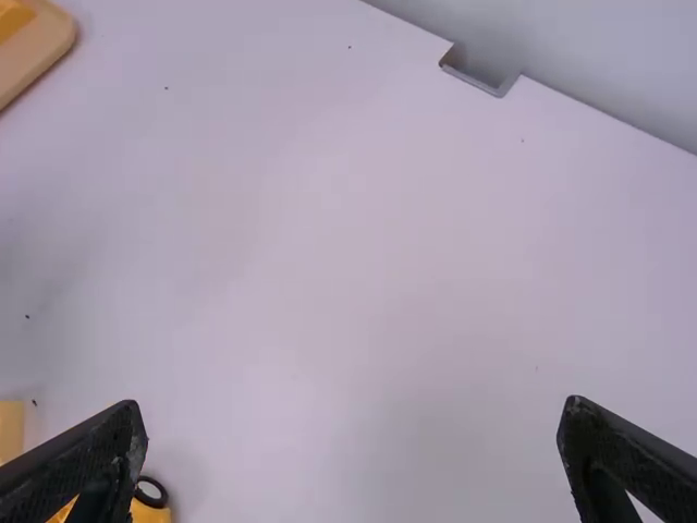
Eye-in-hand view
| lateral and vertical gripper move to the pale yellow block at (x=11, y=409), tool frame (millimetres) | left by 233, then down by 142 |
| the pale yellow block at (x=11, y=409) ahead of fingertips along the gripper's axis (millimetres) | 147 |
